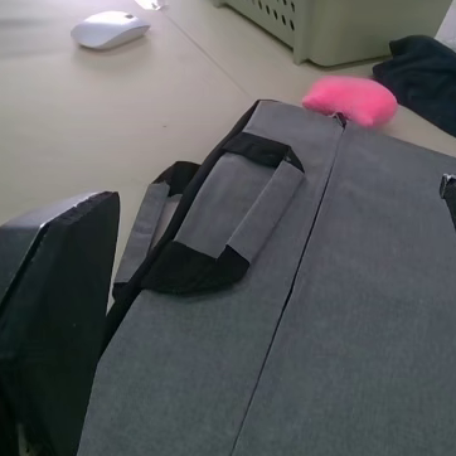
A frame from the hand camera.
The direct distance between the white mouse at (110, 29) and the fluffy pink plush charm at (362, 100) works out to 316 mm.
Physically, the white mouse is about 86 mm in length.
Of the white mouse and the fluffy pink plush charm, the one in front from the camera's view is the fluffy pink plush charm.
